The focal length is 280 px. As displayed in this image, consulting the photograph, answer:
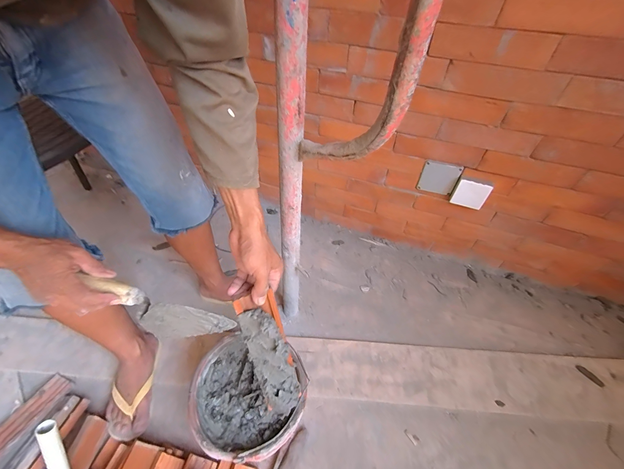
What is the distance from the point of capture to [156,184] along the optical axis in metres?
0.547

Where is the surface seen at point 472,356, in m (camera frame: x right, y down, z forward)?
(0.459, 0.346, 0.790)

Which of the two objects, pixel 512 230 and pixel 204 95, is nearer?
pixel 204 95

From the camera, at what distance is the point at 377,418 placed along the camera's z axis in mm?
690

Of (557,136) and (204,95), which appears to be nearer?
(204,95)

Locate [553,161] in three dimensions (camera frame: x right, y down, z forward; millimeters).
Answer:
(592, -179, 679)

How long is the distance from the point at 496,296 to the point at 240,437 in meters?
0.868

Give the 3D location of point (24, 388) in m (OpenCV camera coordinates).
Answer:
(-0.733, 0.393, 0.707)

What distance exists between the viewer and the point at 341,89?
74.6 cm

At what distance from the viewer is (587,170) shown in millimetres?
671

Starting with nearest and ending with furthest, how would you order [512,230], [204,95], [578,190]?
[204,95] < [578,190] < [512,230]

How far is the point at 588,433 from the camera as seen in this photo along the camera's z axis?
674 millimetres

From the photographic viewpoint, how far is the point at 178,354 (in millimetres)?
782

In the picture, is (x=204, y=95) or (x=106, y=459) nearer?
(x=204, y=95)

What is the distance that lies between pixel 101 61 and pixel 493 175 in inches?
34.83

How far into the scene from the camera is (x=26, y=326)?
31.91 inches

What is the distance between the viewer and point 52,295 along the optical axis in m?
0.378

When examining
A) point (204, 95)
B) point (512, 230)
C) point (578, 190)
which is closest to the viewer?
point (204, 95)

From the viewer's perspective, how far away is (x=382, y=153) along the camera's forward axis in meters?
0.836

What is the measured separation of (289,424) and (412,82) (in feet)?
1.993

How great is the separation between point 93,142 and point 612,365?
1359mm

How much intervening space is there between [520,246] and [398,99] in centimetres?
86.0

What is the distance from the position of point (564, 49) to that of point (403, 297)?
27.85 inches
